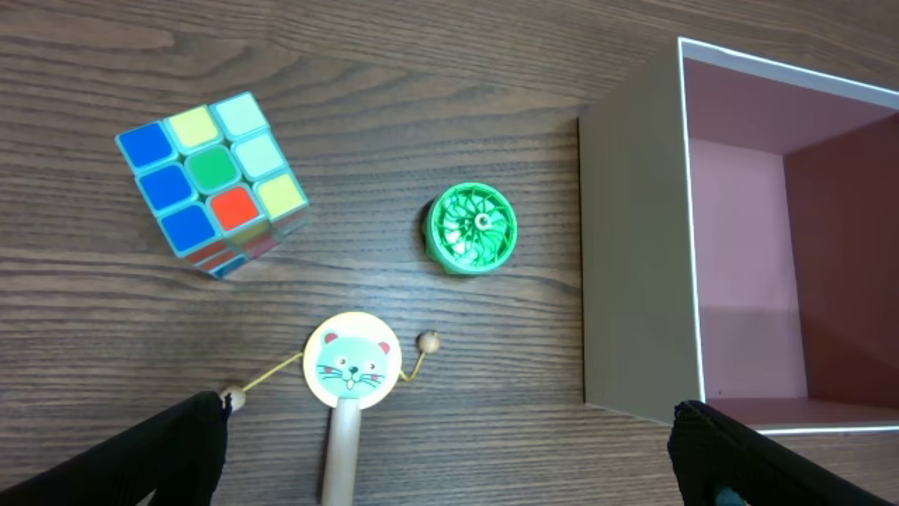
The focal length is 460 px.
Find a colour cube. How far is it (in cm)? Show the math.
Location: (217, 182)
Edges: (181, 112), (255, 256)
Size in pixels = √((255 - 181)² + (256 - 112)²) = 162 px
Real size ≈ 7.1 cm
Depth = focal length × real size / size in pixels = 460 × 7.1 / 162 = 20.2 cm
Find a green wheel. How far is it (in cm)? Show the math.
Location: (469, 226)
Edges: (423, 228), (516, 228)
Size in pixels = 516 - 423 = 93 px
Real size ≈ 5.3 cm
Depth = focal length × real size / size in pixels = 460 × 5.3 / 93 = 26.2 cm
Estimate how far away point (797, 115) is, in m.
0.30
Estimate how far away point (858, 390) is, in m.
0.30
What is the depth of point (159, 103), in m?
0.24
